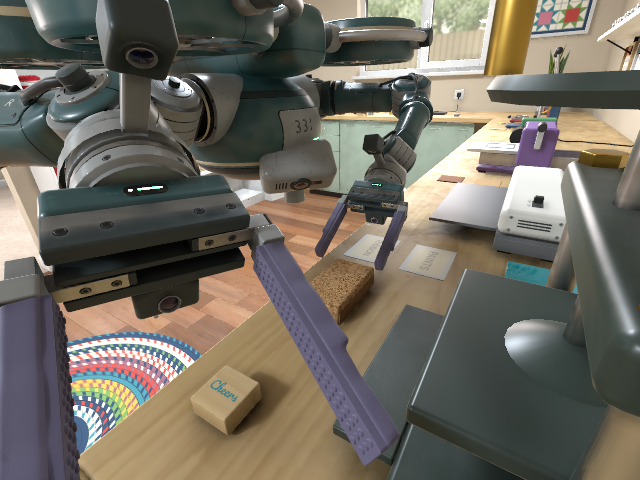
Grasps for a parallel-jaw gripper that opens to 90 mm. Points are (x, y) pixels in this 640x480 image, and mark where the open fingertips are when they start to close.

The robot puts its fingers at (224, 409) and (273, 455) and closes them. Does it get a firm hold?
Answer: No

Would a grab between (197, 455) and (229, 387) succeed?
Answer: No

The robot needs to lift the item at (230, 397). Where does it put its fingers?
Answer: [[198, 384], [260, 433]]

